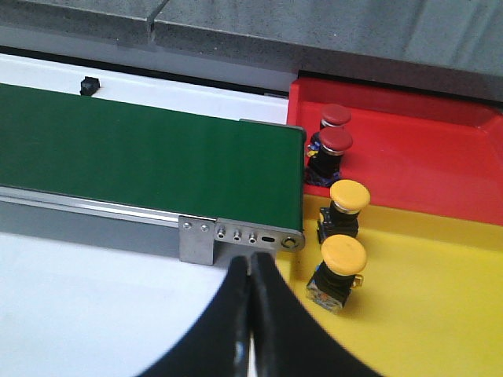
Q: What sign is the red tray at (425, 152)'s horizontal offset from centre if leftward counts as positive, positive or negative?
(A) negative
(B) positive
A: A
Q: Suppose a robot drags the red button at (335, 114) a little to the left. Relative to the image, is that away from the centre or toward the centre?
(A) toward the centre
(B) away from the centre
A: A
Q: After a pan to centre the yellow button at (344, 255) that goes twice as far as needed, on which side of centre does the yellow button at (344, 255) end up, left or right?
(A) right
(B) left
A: B
